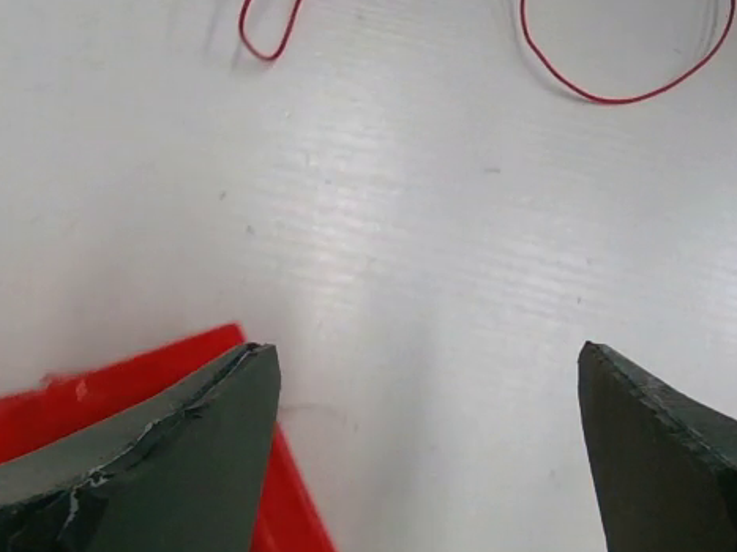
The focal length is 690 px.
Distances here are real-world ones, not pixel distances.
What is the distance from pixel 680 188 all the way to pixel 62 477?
28.7 centimetres

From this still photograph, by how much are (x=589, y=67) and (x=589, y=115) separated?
2.2cm

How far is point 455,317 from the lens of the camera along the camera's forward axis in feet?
0.918

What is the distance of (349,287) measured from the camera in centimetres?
27.4

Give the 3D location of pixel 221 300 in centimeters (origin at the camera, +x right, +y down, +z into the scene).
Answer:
(-5.5, 0.9, 26.7)

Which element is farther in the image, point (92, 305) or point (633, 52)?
point (633, 52)

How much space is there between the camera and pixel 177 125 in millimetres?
269

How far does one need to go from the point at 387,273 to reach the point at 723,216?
0.522ft

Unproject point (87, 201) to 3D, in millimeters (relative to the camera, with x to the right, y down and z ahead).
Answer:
(-103, -28, 263)

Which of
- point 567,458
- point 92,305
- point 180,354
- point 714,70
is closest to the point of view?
point 180,354

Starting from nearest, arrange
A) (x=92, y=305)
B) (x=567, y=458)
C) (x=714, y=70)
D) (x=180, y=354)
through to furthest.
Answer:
(x=180, y=354)
(x=92, y=305)
(x=567, y=458)
(x=714, y=70)

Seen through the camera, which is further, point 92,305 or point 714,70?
point 714,70

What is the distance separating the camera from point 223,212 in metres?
0.270

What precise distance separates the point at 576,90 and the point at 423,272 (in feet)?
0.347

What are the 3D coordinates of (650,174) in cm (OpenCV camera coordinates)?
(12.7, -4.6, 29.6)

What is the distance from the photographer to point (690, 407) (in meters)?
0.100

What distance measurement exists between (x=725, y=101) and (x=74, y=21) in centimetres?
27.9

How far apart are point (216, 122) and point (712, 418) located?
22.2 centimetres

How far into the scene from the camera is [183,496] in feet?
0.320

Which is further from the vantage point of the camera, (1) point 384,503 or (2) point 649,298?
(2) point 649,298

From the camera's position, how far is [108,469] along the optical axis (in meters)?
0.082

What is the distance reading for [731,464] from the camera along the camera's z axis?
77mm

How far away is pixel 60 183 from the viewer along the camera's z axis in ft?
0.859
